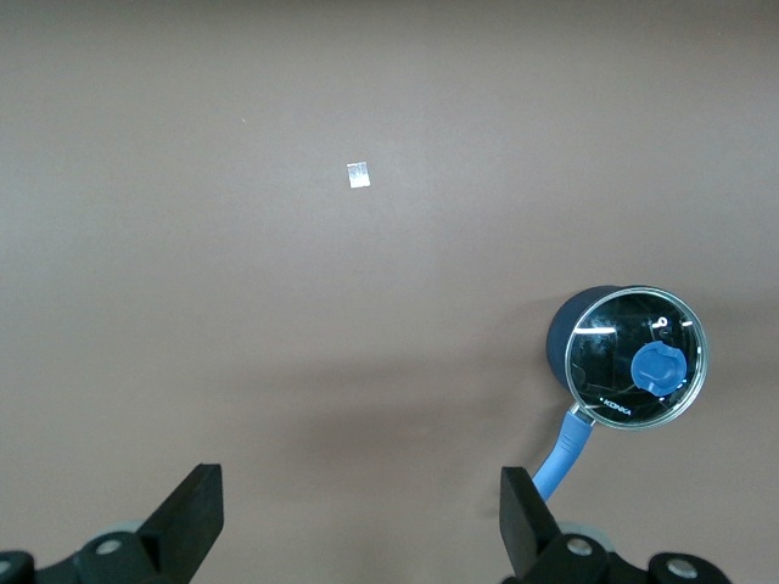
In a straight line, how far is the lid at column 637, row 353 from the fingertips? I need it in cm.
43.5 centimetres

